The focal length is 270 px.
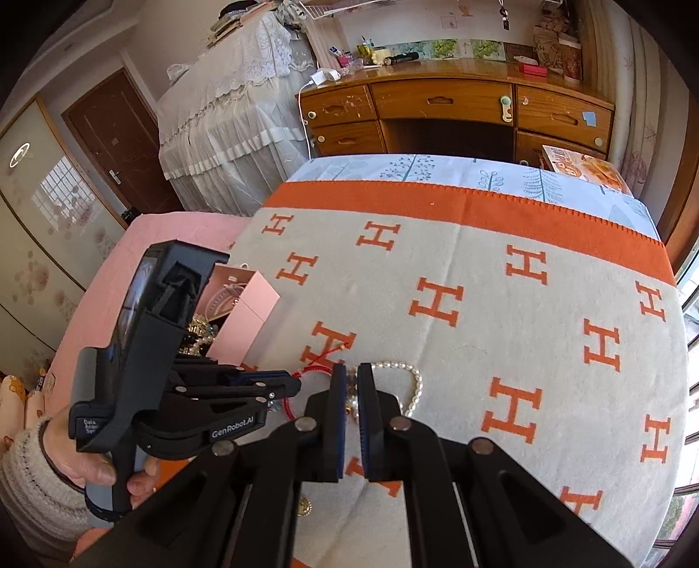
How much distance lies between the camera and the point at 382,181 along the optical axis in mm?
371

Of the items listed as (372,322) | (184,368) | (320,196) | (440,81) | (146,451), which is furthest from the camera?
(440,81)

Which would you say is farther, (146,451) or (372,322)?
(372,322)

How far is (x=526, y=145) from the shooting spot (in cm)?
61.2

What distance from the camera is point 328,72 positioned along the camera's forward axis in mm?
784

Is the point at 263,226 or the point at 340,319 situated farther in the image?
the point at 263,226

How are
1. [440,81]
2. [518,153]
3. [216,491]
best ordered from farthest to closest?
[518,153] → [440,81] → [216,491]

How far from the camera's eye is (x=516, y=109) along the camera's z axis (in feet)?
1.76

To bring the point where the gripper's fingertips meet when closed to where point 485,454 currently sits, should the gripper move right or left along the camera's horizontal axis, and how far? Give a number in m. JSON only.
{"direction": "right", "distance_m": 0.037}

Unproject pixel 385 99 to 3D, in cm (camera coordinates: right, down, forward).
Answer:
(12.4, -70.9, 74.1)

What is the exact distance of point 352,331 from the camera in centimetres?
25.1

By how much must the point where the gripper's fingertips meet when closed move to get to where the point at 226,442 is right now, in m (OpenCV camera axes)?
(-0.040, 0.007, -0.061)

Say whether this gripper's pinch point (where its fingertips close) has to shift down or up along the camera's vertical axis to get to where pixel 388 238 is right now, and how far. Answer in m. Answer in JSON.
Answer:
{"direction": "up", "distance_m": 0.110}

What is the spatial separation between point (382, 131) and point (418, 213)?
776 millimetres

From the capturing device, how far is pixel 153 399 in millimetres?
96

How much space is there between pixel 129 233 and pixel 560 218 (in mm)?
2001

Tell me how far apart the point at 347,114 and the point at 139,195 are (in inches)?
107.05

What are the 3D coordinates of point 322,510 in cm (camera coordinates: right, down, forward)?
(-2.2, 16.7, 16.4)

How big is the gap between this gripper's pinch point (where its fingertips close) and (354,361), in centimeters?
10.4

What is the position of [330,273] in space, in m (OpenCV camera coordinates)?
(-0.022, -0.031, 0.300)

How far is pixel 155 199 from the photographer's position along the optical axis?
233.2 centimetres

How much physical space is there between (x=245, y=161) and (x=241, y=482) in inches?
58.50

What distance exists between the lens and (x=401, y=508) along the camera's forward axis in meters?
0.15

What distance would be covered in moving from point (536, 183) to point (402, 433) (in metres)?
0.39

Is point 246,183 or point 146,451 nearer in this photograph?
point 146,451

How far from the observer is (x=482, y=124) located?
69.8 centimetres

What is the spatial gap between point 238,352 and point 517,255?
0.31m
